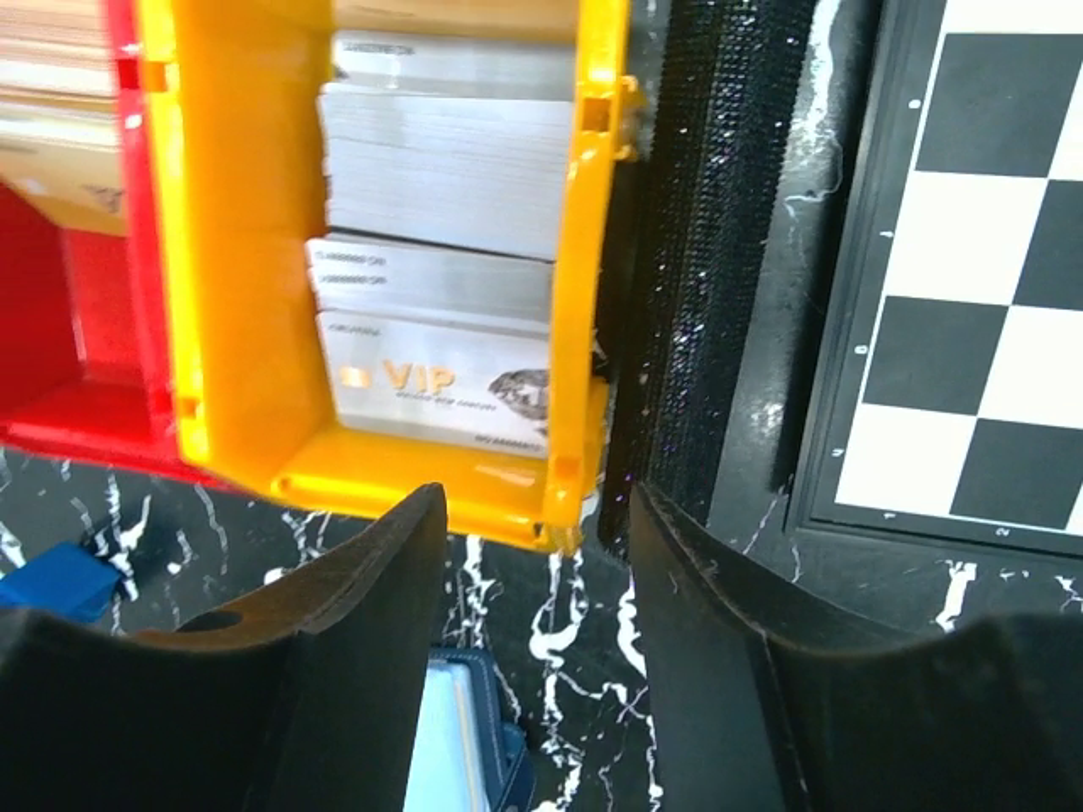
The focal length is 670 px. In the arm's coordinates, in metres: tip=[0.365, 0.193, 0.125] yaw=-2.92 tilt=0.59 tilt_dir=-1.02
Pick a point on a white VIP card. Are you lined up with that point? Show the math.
White VIP card: pixel (408, 379)
Where the gripper would land: (573, 428)
Offset right in the image ≈ -0.069 m
Offset up in the image ≈ 0.000 m
Image right, in the arm's axes = (cos(yaw), sin(yaw)) = (cos(-2.92), sin(-2.92)) = (-0.976, -0.220)
Image up, in the arm's axes = (-sin(yaw), cos(yaw)) = (0.220, -0.976)
Move = offset right * image right + offset up * image up = -0.069 * (-0.976, -0.220) + 0.000 * (0.220, -0.976) = (0.067, 0.015) m
Target = tip + move = (0.365, 0.193) + (0.067, 0.015) = (0.432, 0.208) m
Distance to move = sqrt(0.067^2 + 0.015^2) = 0.069 m
Lined up (within 0.02 m)? 0.069 >= 0.02, so no
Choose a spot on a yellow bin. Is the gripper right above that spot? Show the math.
Yellow bin: pixel (234, 68)
Where the gripper would land: (573, 428)
Offset right in the image ≈ -0.098 m
Offset up in the image ≈ 0.099 m
Image right, in the arm's axes = (cos(yaw), sin(yaw)) = (cos(-2.92), sin(-2.92)) = (-0.976, -0.220)
Image up, in the arm's axes = (-sin(yaw), cos(yaw)) = (0.220, -0.976)
Move = offset right * image right + offset up * image up = -0.098 * (-0.976, -0.220) + 0.099 * (0.220, -0.976) = (0.117, -0.075) m
Target = tip + move = (0.365, 0.193) + (0.117, -0.075) = (0.482, 0.118) m
Distance to move = sqrt(0.117^2 + (-0.075)^2) = 0.139 m
Lined up (within 0.02 m)? 0.139 >= 0.02, so no
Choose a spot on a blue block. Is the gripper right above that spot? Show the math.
Blue block: pixel (65, 582)
Where the gripper would land: (573, 428)
Offset right in the image ≈ -0.248 m
Offset up in the image ≈ -0.108 m
Image right, in the arm's axes = (cos(yaw), sin(yaw)) = (cos(-2.92), sin(-2.92)) = (-0.976, -0.220)
Image up, in the arm's axes = (-sin(yaw), cos(yaw)) = (0.220, -0.976)
Move = offset right * image right + offset up * image up = -0.248 * (-0.976, -0.220) + (-0.108) * (0.220, -0.976) = (0.218, 0.160) m
Target = tip + move = (0.365, 0.193) + (0.218, 0.160) = (0.583, 0.353) m
Distance to move = sqrt(0.218^2 + 0.160^2) = 0.270 m
Lined up (within 0.02 m)? 0.270 >= 0.02, so no
